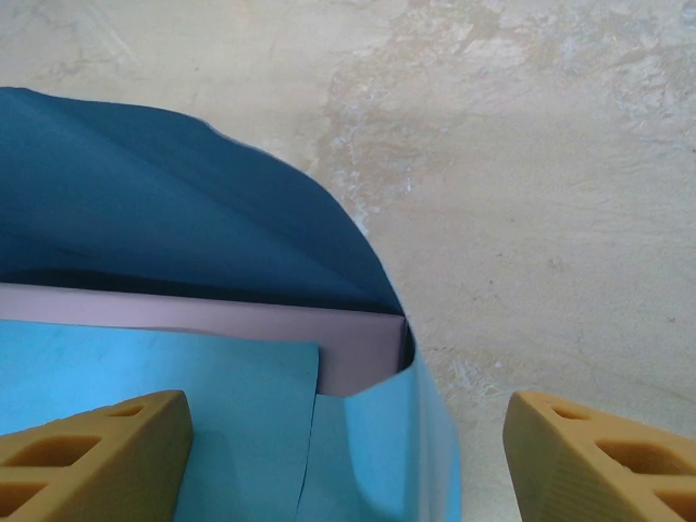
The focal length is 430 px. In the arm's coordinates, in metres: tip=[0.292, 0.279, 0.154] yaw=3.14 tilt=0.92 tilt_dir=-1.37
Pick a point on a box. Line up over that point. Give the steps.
Box: pixel (348, 348)
Spot straight below the gripper: (353, 414)
Error right in the picture: about -0.002 m
Error up in the picture: about 0.016 m
Picture right, in the arm's axes = (cos(yaw), sin(yaw)) = (cos(3.14), sin(3.14)) = (-1.000, 0.002)
Picture up, in the arm's axes = (-sin(yaw), cos(yaw)) = (-0.002, -1.000)
Move = error right * picture right + error up * picture up = -0.002 * (-1.000, 0.002) + 0.016 * (-0.002, -1.000) = (0.002, -0.016) m
Goal = tip + move = (0.292, 0.279) + (0.002, -0.016) = (0.294, 0.263) m
Length of the move = sqrt(0.002^2 + (-0.016)^2) = 0.016 m
Already lined up (within 0.02 m)? 0.016 < 0.02, so yes
